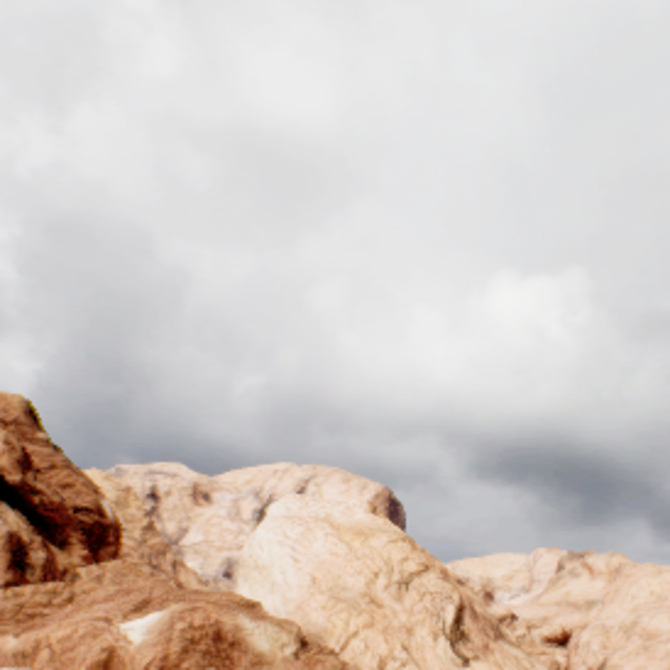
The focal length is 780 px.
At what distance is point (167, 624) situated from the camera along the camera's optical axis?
1124 inches

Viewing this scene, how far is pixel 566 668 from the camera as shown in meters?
70.4

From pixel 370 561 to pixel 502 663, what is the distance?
27.8 ft

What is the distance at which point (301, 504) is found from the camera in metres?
48.7

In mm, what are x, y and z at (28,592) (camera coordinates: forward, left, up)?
(36421, 13724, -12100)

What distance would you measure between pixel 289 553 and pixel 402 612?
7.20 m

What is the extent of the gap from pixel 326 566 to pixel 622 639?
4058cm

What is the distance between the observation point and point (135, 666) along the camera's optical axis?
2739 centimetres

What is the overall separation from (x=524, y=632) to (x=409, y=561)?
42.6m

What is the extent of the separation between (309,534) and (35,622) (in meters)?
13.9

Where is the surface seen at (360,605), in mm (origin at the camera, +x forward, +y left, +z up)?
(36728, -1307, -13408)

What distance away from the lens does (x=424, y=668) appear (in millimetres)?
33859

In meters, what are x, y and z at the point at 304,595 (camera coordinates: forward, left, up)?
(38.14, 1.45, -13.29)

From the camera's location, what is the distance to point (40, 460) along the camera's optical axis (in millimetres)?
52707

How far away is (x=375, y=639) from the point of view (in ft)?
117

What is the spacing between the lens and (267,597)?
128 ft

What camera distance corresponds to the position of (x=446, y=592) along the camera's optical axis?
3707 cm
